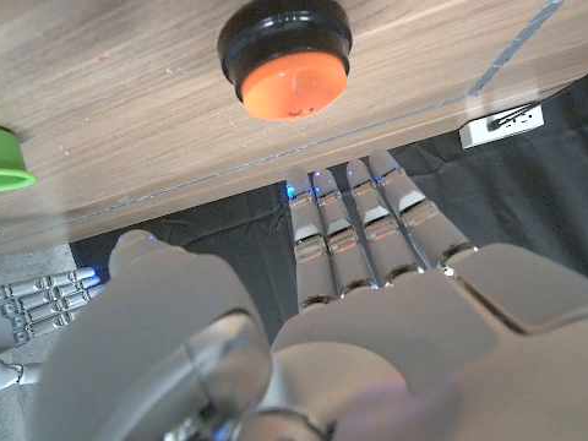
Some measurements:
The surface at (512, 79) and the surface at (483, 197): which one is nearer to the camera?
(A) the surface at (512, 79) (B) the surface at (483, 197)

(A)

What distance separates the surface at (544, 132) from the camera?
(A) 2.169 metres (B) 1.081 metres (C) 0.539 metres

(C)

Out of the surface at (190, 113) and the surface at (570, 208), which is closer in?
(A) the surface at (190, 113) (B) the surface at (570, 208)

(A)

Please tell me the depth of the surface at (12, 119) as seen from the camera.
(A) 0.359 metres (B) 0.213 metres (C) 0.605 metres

(B)

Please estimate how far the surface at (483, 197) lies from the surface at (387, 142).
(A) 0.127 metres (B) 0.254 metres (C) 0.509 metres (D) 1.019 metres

(B)

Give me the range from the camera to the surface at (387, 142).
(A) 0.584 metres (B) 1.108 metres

(A)

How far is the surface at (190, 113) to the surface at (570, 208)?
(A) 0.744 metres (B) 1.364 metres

(A)

